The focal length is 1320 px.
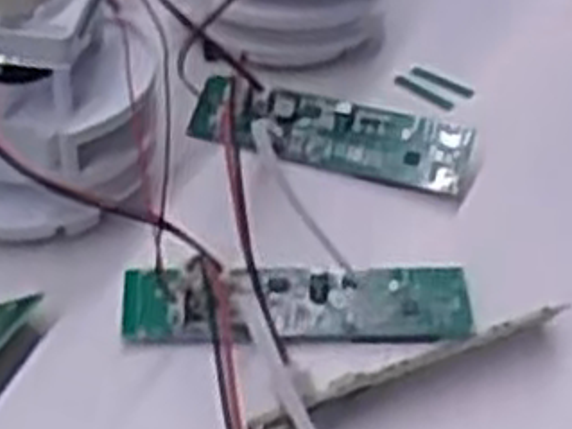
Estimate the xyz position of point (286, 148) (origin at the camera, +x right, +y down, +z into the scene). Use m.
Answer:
(0.000, -0.019, 0.383)

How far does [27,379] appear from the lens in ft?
1.055

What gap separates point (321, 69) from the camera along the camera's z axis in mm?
423

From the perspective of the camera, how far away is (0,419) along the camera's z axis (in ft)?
1.025

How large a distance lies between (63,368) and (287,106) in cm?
10.7

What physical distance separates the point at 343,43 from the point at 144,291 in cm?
12.7

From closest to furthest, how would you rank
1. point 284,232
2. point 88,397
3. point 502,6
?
point 88,397
point 502,6
point 284,232

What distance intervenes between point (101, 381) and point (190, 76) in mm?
99

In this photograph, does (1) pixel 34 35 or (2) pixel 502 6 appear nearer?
(1) pixel 34 35

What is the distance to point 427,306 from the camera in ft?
1.092

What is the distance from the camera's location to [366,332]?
329 mm

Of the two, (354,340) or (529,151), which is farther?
(529,151)

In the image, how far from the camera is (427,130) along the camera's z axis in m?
0.376

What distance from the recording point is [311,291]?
0.334 metres

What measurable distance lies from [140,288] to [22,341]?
31 millimetres

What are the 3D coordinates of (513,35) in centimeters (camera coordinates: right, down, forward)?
(8.5, -6.7, 48.7)

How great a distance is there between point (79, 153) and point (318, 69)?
0.115 metres

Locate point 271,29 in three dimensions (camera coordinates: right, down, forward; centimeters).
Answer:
(-0.4, -5.7, 40.2)

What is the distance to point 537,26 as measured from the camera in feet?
1.594

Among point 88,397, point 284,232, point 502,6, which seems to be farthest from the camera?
point 284,232

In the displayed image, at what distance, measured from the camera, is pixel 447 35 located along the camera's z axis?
483 millimetres
